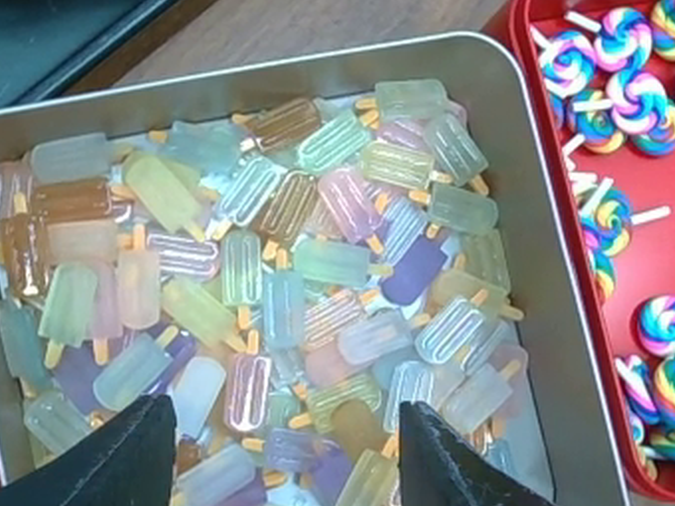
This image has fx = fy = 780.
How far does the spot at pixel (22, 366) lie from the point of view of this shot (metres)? 0.255 m
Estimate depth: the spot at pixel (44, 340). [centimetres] 25.8 cm
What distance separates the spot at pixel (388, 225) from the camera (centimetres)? 29.1 cm
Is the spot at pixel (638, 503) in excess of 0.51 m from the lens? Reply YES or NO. NO
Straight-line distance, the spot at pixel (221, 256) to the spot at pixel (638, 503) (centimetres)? 19.2 cm
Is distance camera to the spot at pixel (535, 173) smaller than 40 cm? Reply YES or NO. YES
